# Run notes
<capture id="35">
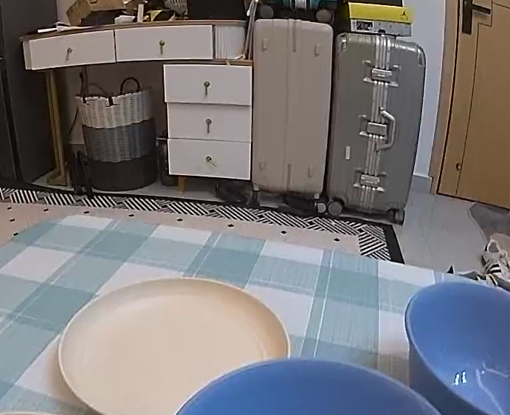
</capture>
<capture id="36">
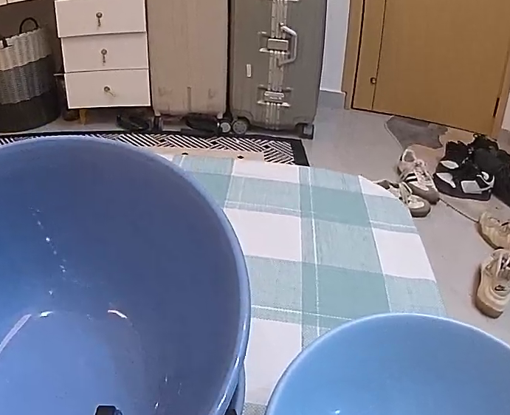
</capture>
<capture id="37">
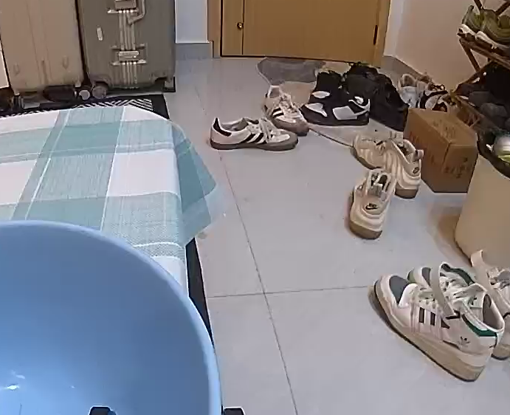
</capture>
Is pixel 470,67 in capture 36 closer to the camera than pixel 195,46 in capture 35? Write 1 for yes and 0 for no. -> 0
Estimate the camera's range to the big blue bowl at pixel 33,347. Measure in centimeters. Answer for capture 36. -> 18cm.
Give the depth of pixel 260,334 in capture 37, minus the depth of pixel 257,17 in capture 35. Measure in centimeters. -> -97cm.
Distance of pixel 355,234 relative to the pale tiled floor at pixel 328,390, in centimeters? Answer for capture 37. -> 53cm.
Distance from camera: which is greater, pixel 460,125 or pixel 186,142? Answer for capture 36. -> Pixel 460,125.
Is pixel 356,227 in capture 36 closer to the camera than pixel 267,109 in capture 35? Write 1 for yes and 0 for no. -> 1
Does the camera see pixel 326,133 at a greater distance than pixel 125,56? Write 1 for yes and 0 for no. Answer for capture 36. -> 1
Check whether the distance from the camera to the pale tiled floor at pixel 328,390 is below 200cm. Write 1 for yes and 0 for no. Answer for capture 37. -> 1
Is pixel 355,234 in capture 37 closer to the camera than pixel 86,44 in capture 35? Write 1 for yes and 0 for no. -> 1
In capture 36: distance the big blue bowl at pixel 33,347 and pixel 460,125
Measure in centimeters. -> 296cm.
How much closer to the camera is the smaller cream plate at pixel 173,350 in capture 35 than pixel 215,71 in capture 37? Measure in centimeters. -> 190cm.
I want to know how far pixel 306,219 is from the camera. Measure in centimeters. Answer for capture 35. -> 204cm.
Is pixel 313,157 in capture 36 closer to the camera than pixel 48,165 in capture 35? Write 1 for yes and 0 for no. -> 1
